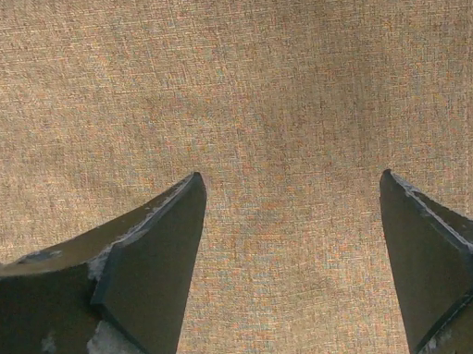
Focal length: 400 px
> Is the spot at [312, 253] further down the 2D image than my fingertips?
Yes.
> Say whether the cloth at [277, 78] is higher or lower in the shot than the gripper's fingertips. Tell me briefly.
In the shot, the cloth at [277, 78] appears higher than the gripper's fingertips.
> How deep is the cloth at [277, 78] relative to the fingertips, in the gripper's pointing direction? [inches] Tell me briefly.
2.7 inches in the pointing direction.
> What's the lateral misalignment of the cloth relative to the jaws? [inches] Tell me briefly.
0.3 inches left or so.
